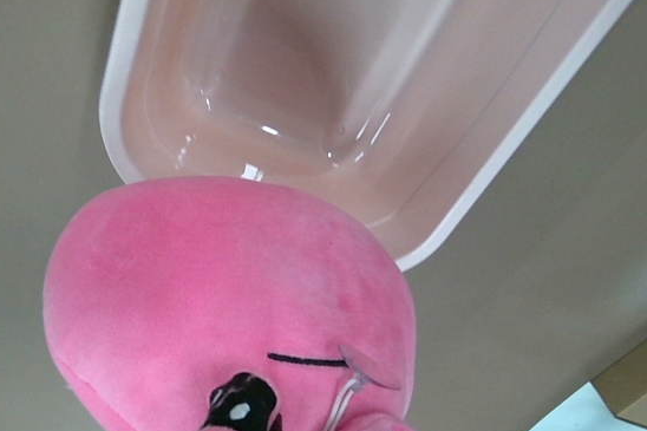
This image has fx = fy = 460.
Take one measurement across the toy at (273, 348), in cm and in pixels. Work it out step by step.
Real span: about 15.9 cm
Opposite edges: (75, 391), (413, 319)
Span in pixels = sqrt((413 - 75)^2 + (391 - 319)^2) = 346 px
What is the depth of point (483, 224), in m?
0.47
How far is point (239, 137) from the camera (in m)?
0.40
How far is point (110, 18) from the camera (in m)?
0.35
